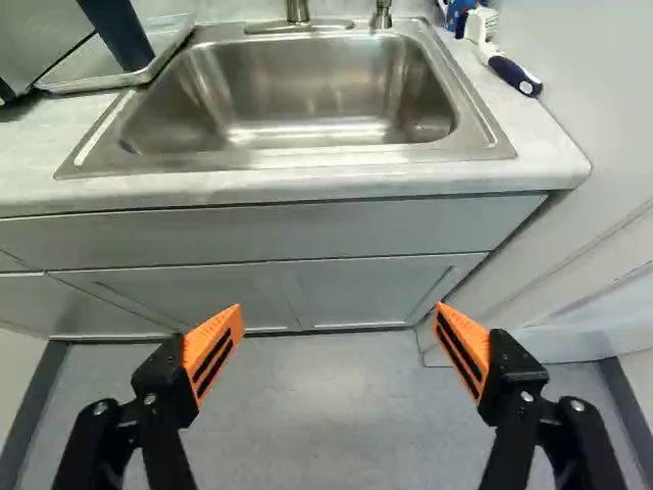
**Question:** What is the depth value of the brush @ column 510, row 69, in centimeters? Leave out the unit.
**Answer:** 40.6

**Question:** What depth does the camera see the tray @ column 88, row 74 at, in centimeters? Leave out the unit.
**Answer:** 47.5

**Question:** The steel sink @ column 315, row 92 vs the grey floor @ column 327, row 407: is the first one nearer the camera? True or false?
**Answer:** True.

**Question:** camera distance: the counter @ column 245, row 186 less than the dark blue cup @ column 116, row 36? True or false?
**Answer:** True.

**Question:** Depth of point column 203, row 33 from the viewer, in centimeters? Leave out the unit.
**Answer:** 56.4

**Question:** which one is more distant point column 418, row 216 or point column 200, row 425
**Answer:** point column 200, row 425

